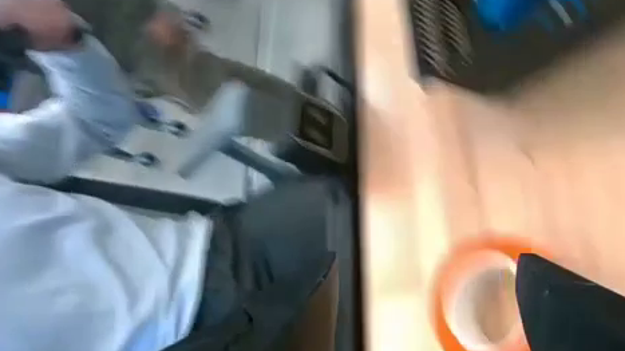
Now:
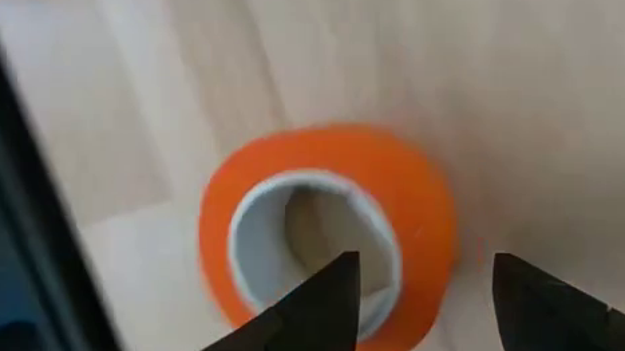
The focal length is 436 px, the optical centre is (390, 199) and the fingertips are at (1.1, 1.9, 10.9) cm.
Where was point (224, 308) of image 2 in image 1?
[440, 343]
